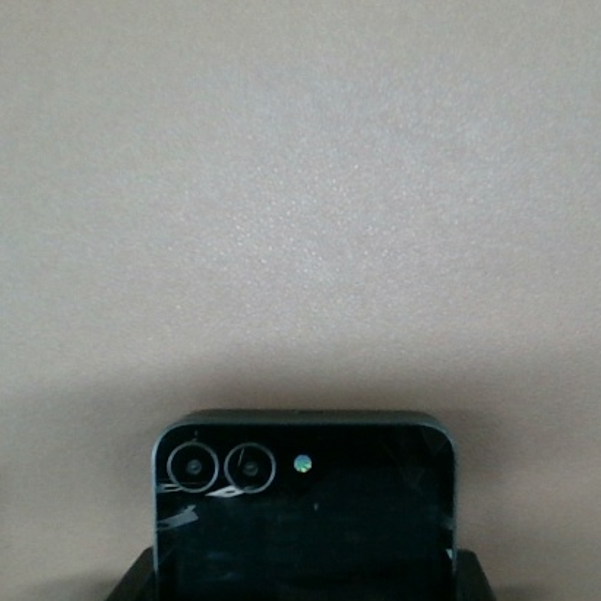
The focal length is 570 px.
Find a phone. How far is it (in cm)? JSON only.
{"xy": [306, 522], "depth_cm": 13.6}
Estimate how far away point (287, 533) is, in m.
0.136
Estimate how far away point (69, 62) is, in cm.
13.8
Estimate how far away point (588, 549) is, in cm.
14.8
